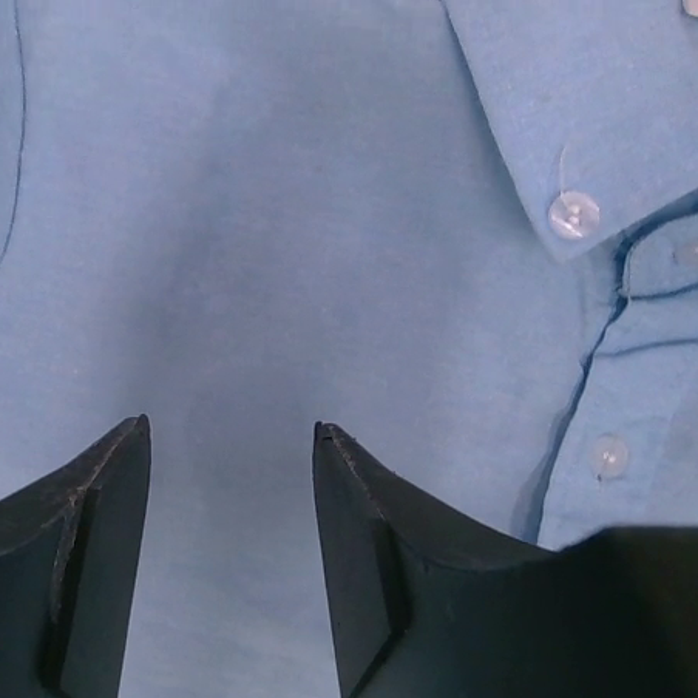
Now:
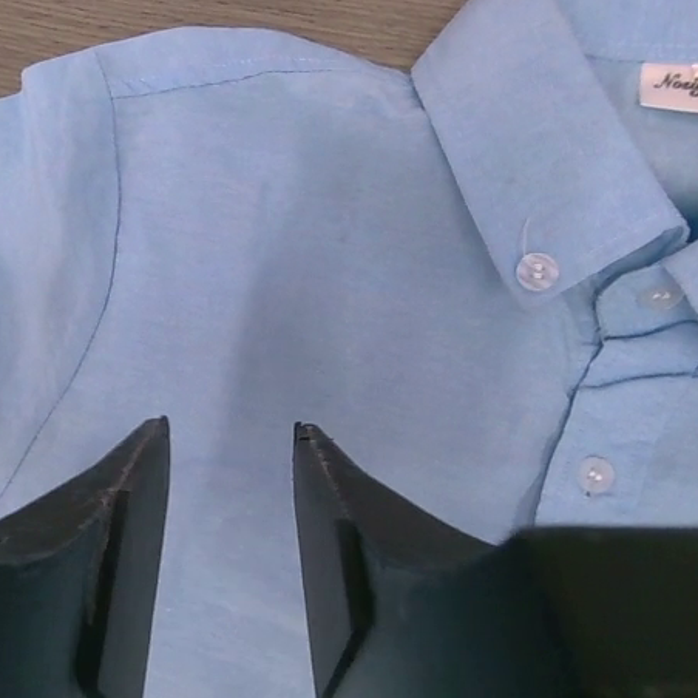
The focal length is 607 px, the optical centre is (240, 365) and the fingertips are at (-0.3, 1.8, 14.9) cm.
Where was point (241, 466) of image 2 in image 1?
[185, 451]
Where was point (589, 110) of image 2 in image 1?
[645, 11]
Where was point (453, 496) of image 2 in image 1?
[447, 484]
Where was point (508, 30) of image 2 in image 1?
out of view
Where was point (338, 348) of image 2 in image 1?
[313, 306]
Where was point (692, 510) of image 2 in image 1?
out of view
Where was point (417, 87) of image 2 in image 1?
out of view
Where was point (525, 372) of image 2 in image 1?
[535, 338]
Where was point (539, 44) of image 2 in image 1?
out of view
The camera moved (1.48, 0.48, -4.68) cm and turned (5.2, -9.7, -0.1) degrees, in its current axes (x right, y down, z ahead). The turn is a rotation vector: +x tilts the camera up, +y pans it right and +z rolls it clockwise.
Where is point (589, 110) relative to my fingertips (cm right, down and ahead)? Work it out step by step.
In image 1: (645, 11)
Lens distortion: small
Corrected for the turn = (645, 11) rotated by (-5.2, 9.7, 0.1) degrees = (787, 39)
Disparity in x = 787 - 589 = 198 px
Pixels from centre = 787 - 240 = 547 px
Depth = (focal length * move right - pixels from centre * move ahead) / disparity = (607 * 1.48 - 547 * (-4.68)) / 198 = (898.36 - (-2559.96)) / 198 = 3458.32 / 198 = 17.5 cm
Right of the camera ~ 10.2 cm
Down from the camera ~ -7.5 cm
Offset = (right, down, depth) - fingertips = (10.2, -7.5, 17.5) - (-0.3, 1.8, 14.9) = (10.5, -9.3, 2.6) cm
Between the fingers? no
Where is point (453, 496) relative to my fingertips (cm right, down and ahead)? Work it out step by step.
In image 1: (447, 484)
Lens distortion: small
Corrected for the turn = (447, 484) rotated by (-5.2, 9.7, 0.1) degrees = (576, 555)
Disparity in x = 576 - 453 = 123 px
Pixels from centre = 576 - 240 = 336 px
Depth = (focal length * move right - pixels from centre * move ahead) / disparity = (607 * 1.48 - 336 * (-4.68)) / 123 = (898.36 - (-1572.48)) / 123 = 2470.84 / 123 = 20.1 cm
Right of the camera = (x - centre x) * depth / focal length = (453 - 240) * 20.1 / 607 = 7.1 cm
Down from the camera = (y - centre y) * depth / focal length = (496 - 365) * 20.1 / 607 = 4.3 cm
Offset = (right, down, depth) - fingertips = (7.1, 4.3, 20.1) - (-0.3, 1.8, 14.9) = (7.4, 2.5, 5.2) cm
Between the fingers? no
